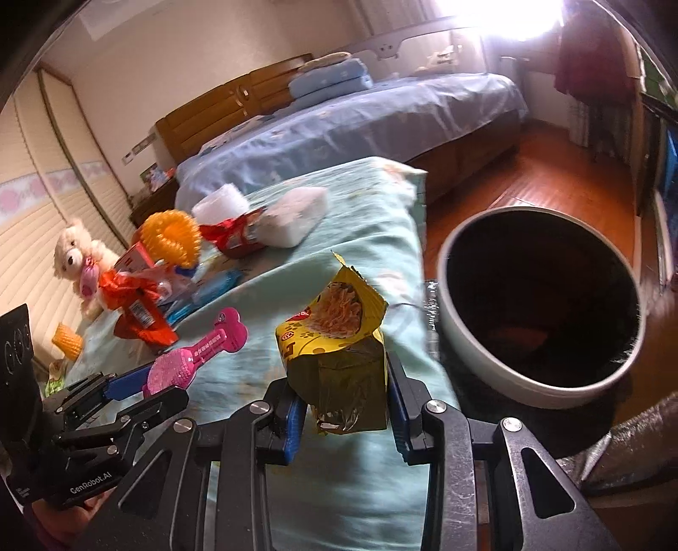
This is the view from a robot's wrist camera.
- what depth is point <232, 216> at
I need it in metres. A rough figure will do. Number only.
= 0.35
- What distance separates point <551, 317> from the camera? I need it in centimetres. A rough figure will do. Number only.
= 25
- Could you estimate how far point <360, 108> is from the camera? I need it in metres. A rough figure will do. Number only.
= 0.63
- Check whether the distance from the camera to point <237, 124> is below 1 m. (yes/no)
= No.
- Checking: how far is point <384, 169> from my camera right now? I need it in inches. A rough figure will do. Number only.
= 13
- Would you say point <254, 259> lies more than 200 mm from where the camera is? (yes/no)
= Yes.
